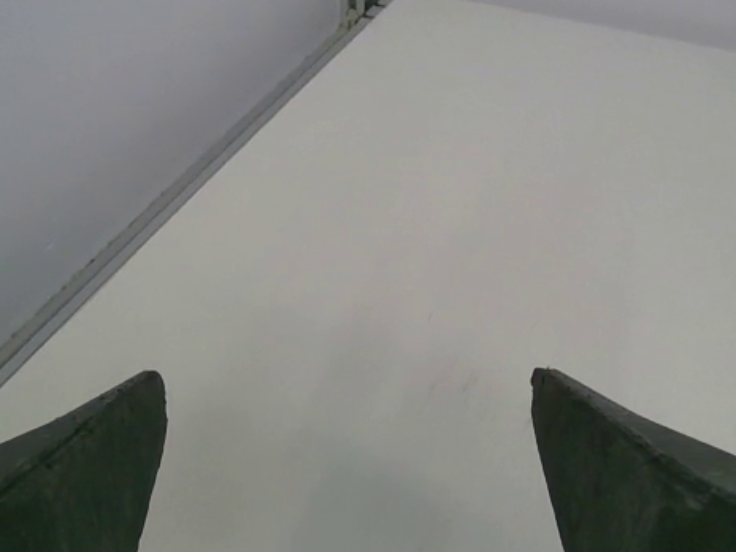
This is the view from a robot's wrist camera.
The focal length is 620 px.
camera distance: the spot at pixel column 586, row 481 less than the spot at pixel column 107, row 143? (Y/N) Y
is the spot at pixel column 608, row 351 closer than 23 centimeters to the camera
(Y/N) N
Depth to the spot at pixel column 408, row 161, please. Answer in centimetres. 43.7
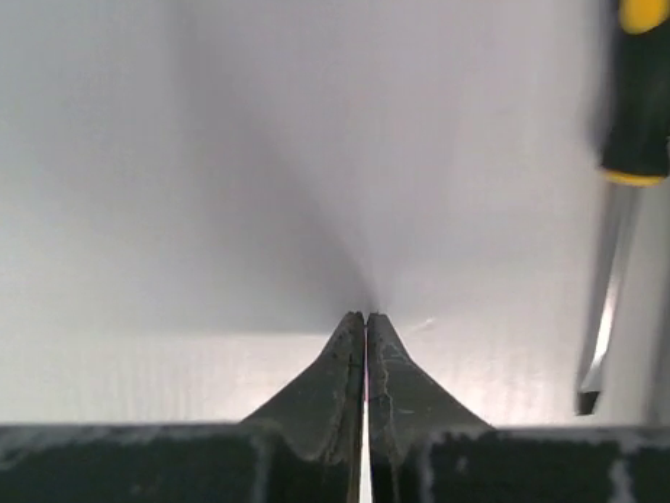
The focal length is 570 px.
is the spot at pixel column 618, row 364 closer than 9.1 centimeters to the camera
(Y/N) N
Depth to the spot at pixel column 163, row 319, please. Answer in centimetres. 14.9
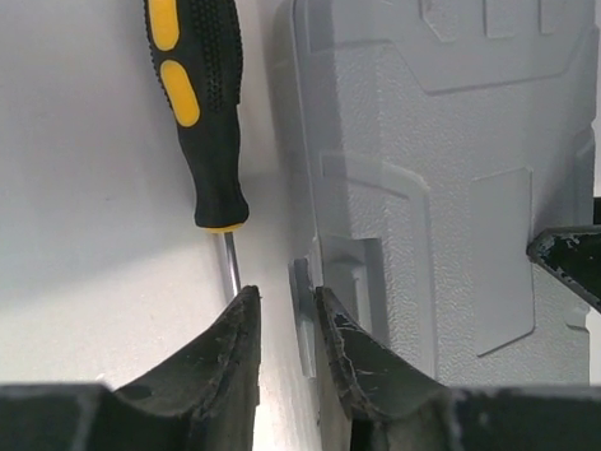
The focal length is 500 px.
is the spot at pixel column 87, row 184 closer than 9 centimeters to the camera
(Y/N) N
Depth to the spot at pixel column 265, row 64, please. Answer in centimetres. 17.0
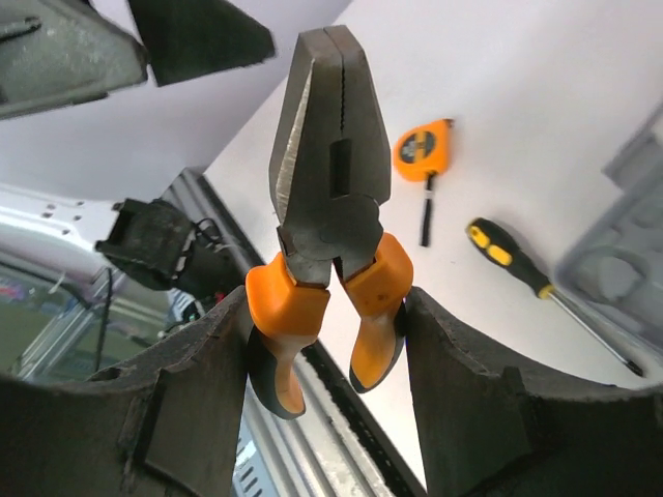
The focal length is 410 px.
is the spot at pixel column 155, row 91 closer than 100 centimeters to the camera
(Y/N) Y
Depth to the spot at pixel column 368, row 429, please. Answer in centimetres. 33.5
